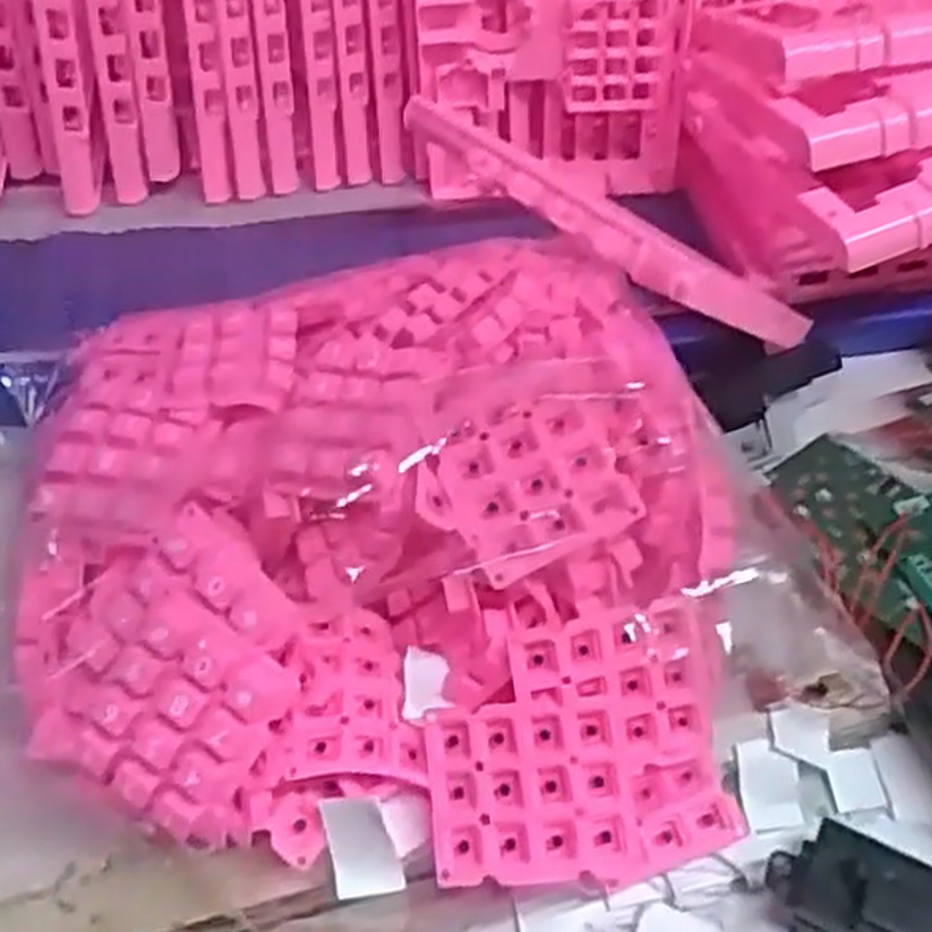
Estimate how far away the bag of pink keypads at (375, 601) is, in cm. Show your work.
Endpoints: (22, 555), (736, 555)
Real size ≈ 24.8 cm
Apparent size = 736 − 22 = 714 px
Focal length ≈ 1070 px
Depth = focal length × real size ÷ apparent size = 1070 × 24.8 ÷ 714 = 37.2 cm
